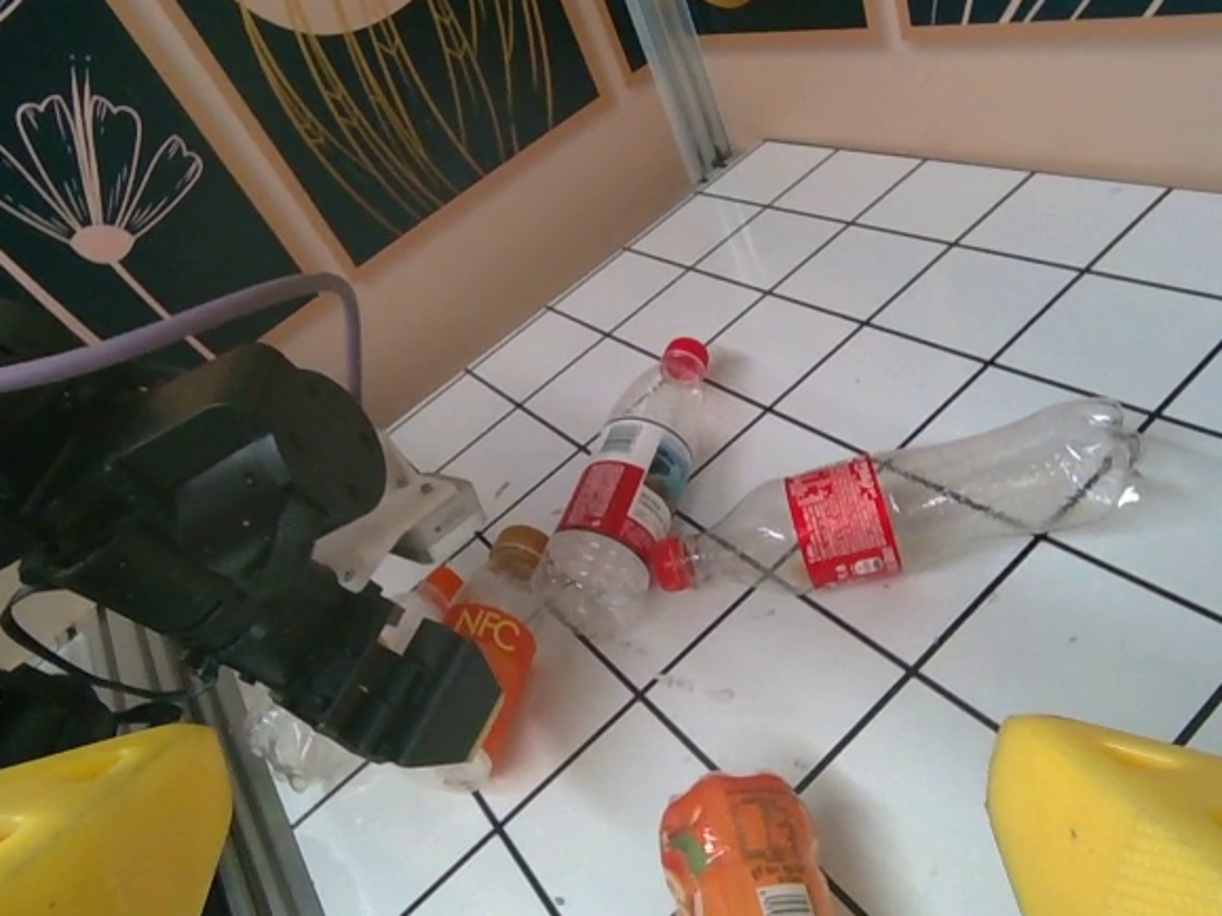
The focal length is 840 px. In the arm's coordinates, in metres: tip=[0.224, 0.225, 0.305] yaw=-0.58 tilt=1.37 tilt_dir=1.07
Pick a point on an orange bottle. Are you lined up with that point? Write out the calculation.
Orange bottle: at (737, 838)
Going straight down, the gripper lands: below the image
Gap right in the image ≈ -0.036 m
Gap up in the image ≈ 0.104 m
Image right, in the arm's axes = (cos(yaw), sin(yaw)) = (cos(-0.58), sin(-0.58)) = (0.836, -0.548)
Image up, in the arm's axes = (-sin(yaw), cos(yaw)) = (0.548, 0.836)
Move = gap right × image right + gap up × image up = -0.036 × (0.836, -0.548) + 0.104 × (0.548, 0.836) = (0.027, 0.107) m
Target = tip + move = (0.224, 0.225) + (0.027, 0.107) = (0.251, 0.332) m
Length of the move = √(0.027² + 0.107²) = 0.110 m
Lined up (within 0.02 m)? 0.110 ≥ 0.02, so no
